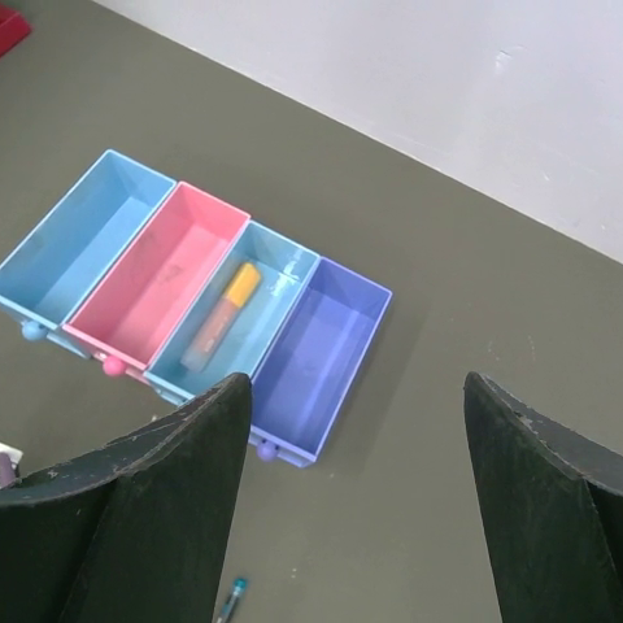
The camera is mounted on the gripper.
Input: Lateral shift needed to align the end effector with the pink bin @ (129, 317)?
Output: left by 0.225 m
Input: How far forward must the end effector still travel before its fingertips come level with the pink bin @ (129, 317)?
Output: 0.229 m
